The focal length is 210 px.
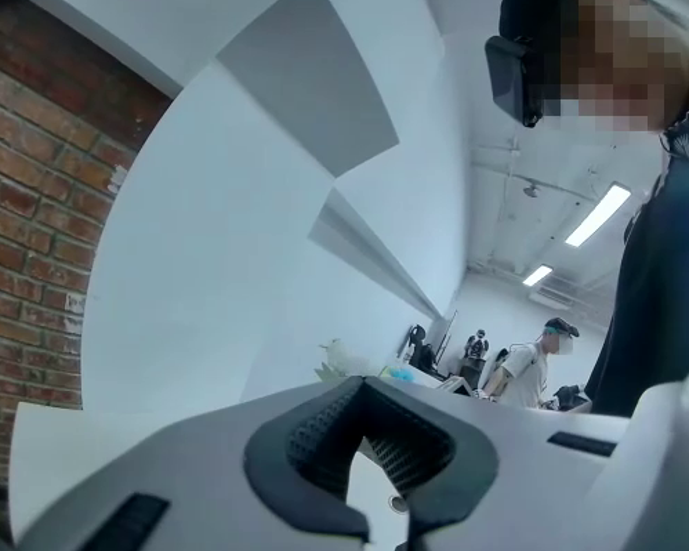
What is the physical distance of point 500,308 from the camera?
171.65 inches

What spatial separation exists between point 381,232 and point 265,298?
632 millimetres

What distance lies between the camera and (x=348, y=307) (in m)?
1.260

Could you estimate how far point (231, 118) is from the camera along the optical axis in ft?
1.047

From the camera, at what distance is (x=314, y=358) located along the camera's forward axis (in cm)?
114.3

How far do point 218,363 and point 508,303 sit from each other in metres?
5.883

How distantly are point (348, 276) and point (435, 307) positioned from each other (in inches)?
87.39

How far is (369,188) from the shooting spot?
773 mm

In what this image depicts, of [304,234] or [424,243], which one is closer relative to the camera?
[304,234]

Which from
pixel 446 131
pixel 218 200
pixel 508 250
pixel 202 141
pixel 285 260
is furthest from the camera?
pixel 508 250

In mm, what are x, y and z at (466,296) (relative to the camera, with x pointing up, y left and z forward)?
(-527, -3072, 4767)

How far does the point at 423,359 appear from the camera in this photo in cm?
257.9

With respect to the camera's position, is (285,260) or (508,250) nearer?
(285,260)

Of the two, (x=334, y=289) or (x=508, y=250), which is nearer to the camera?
(x=334, y=289)

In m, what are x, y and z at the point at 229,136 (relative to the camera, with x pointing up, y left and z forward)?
(0.265, 0.222, 0.334)

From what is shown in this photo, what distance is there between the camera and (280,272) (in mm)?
549

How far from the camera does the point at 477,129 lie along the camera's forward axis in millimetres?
1588

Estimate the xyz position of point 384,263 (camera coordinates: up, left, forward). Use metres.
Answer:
(0.088, -0.279, 1.436)

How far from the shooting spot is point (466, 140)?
1.639m

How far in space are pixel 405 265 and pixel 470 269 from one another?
459.2 cm

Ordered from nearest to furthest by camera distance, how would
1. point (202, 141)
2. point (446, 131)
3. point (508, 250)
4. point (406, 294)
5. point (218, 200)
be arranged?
1. point (202, 141)
2. point (218, 200)
3. point (446, 131)
4. point (406, 294)
5. point (508, 250)

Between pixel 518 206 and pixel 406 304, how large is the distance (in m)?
2.306

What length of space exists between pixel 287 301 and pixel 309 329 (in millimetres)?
248
